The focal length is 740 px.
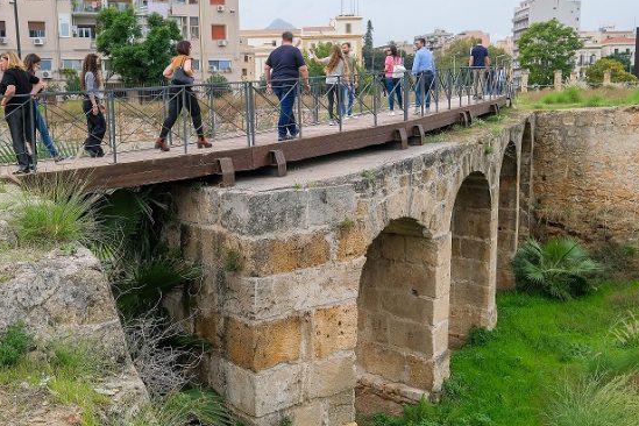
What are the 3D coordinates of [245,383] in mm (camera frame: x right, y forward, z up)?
(-739, 7265, -1693)

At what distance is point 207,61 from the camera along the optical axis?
36951 millimetres

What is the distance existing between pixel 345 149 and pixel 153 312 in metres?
3.58

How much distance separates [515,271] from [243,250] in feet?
34.0

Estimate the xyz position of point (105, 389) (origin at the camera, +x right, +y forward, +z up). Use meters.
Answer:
(-1.28, 4.35, -1.06)

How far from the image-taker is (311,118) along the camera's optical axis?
11.9 meters

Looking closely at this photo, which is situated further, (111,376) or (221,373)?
(221,373)

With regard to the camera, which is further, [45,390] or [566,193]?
[566,193]

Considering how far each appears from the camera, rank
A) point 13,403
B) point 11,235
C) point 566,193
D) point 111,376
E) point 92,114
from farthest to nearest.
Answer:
point 566,193, point 92,114, point 11,235, point 111,376, point 13,403

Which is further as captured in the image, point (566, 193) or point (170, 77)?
point (566, 193)

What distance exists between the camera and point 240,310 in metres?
7.24

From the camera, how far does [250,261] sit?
711cm

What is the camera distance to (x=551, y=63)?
49040 millimetres

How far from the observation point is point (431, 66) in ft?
45.1

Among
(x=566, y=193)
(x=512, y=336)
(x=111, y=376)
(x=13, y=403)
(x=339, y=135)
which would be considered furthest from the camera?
(x=566, y=193)

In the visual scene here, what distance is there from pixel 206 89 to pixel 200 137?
2.53 feet

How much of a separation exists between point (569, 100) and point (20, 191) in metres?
17.8

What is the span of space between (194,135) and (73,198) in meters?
2.97

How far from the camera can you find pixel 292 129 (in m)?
9.20

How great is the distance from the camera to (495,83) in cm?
1752

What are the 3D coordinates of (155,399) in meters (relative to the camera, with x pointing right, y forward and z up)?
(-1.34, 5.96, -1.53)

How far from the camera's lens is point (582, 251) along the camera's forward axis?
655 inches

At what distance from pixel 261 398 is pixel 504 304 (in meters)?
9.05
